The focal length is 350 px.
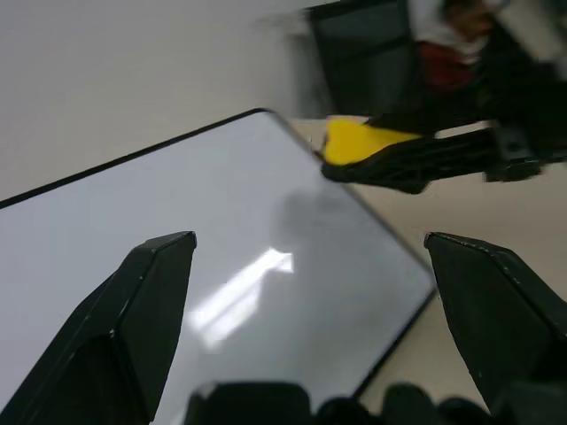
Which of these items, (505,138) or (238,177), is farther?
(238,177)

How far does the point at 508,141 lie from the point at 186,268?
0.146 meters

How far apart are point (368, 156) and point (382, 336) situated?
0.378 ft

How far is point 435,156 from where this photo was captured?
0.174 metres

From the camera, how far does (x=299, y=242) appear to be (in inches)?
9.45

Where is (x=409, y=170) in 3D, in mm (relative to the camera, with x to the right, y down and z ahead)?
(66, -23, 183)

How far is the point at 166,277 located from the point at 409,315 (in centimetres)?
20.3

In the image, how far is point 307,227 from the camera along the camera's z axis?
25.0cm

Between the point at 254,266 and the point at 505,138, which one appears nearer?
the point at 505,138

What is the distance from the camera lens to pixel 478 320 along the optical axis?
7.8cm

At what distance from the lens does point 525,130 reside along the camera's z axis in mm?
155

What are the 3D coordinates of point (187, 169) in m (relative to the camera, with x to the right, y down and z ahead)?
(-0.067, -0.032, 0.244)

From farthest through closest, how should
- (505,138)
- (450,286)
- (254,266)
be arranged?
(254,266), (505,138), (450,286)

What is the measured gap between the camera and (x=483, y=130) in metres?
0.162

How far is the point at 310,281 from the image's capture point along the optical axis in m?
0.226

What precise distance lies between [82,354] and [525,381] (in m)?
0.079

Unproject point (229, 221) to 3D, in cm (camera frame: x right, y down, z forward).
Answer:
(-3.6, 0.5, 23.2)

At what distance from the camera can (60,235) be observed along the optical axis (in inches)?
7.62

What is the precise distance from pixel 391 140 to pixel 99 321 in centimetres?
18.4

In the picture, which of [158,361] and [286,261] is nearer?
[158,361]

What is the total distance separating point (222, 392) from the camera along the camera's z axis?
4.9 cm

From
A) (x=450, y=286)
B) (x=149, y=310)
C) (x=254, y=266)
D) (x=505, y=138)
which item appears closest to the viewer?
(x=149, y=310)

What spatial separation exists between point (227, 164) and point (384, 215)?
5.07 inches
